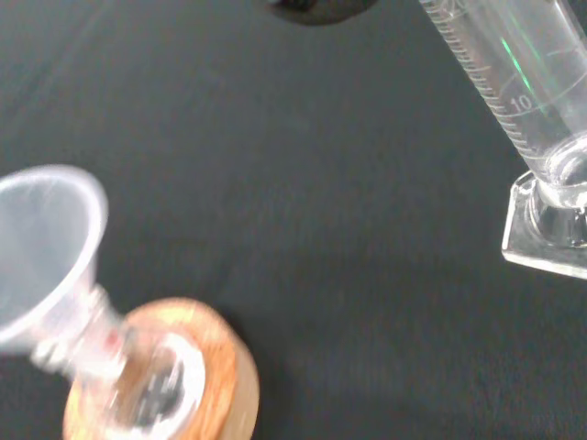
[INFO] the spot at (534, 336) depth (from camera) (millimeters): 239
[INFO] the spot at (105, 109) camera range (millimeters): 423
[INFO] the spot at (448, 134) z distance from camera (millimeters): 317
[INFO] the spot at (223, 273) distance from lens (millimeters): 304
[INFO] nearer item, the spot at (266, 341) vs the spot at (365, 160): spot at (266, 341)
[INFO] the spot at (266, 341)–the spot at (223, 273) distance (millimeters): 50
